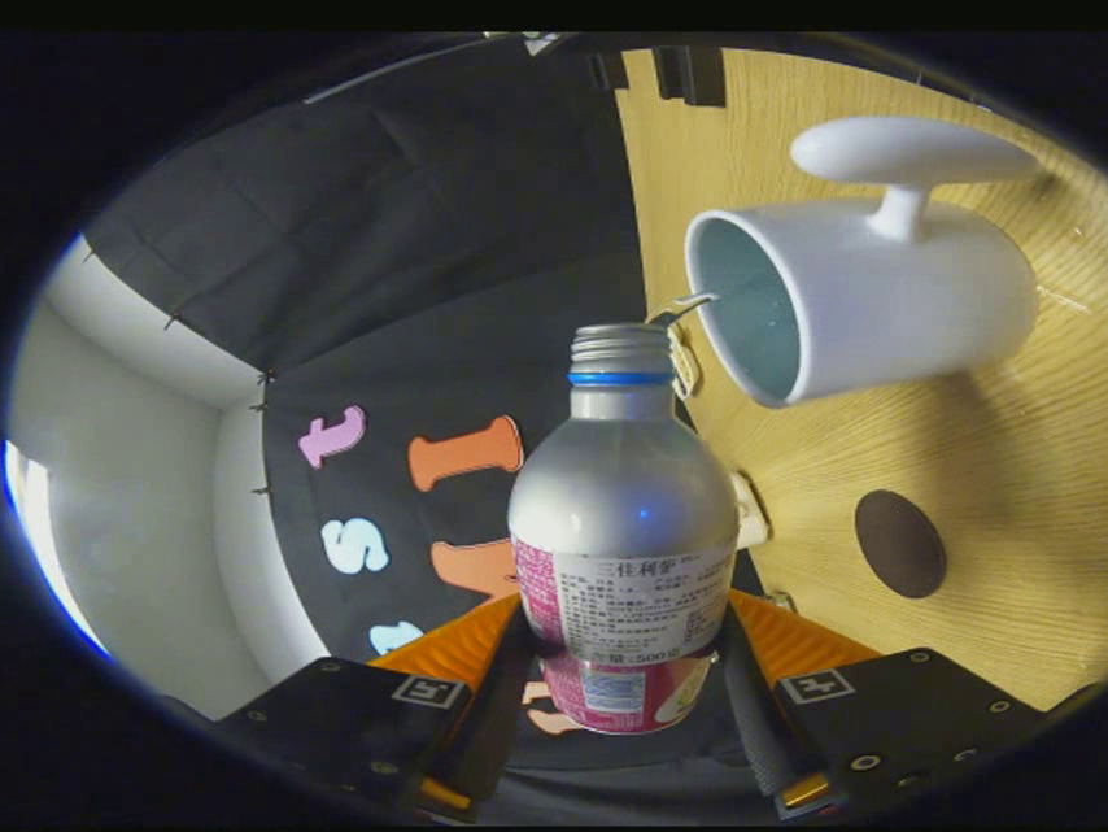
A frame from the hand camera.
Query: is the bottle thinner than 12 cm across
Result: Yes.
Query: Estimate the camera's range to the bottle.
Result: Somewhere near 9.3 cm.
